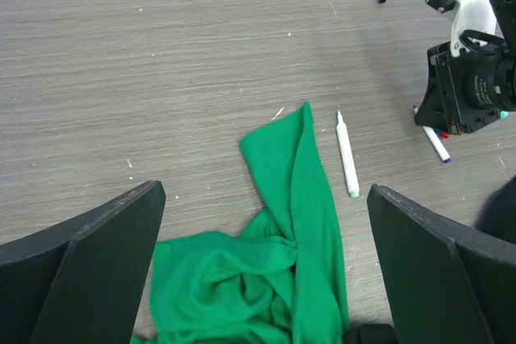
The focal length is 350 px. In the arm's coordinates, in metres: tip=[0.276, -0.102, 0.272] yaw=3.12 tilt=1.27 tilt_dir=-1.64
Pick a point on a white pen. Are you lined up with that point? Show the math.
White pen: pixel (342, 136)
Spot straight below the gripper: (232, 250)
Offset right in the picture ≈ 0.132 m
Offset up in the picture ≈ 0.144 m
Picture right, in the arm's axes = (cos(yaw), sin(yaw)) = (cos(3.12), sin(3.12)) = (-1.000, 0.022)
Picture up, in the arm's axes = (-sin(yaw), cos(yaw)) = (-0.022, -1.000)
Move = offset right × picture right + offset up × picture up = 0.132 × (-1.000, 0.022) + 0.144 × (-0.022, -1.000) = (-0.135, -0.141) m
Goal = tip + move = (0.276, -0.102) + (-0.135, -0.141) = (0.141, -0.243) m
Distance to move = √((-0.135)² + (-0.141)²) = 0.195 m
Lined up (within 0.02 m)? 0.195 ≥ 0.02, so no
